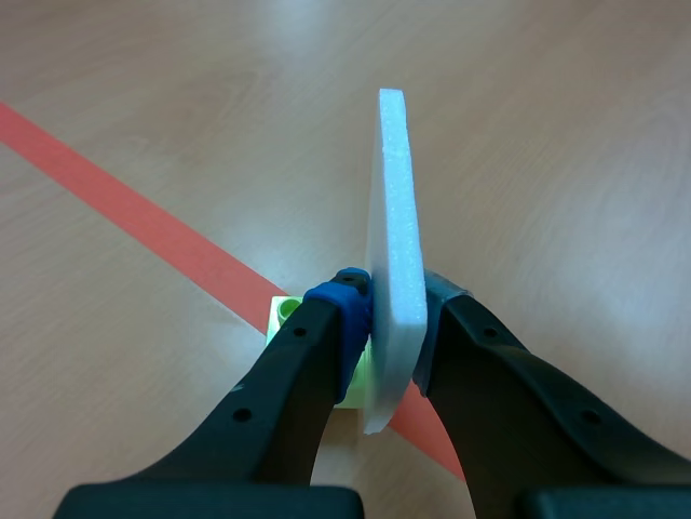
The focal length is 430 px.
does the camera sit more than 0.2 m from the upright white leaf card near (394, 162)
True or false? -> false
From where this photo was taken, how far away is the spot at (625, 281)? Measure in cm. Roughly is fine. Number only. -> 18
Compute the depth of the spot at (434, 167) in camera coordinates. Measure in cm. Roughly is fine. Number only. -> 21
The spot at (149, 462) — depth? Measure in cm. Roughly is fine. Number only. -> 13
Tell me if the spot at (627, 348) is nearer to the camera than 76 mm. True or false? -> false
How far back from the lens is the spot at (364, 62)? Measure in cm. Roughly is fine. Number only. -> 27
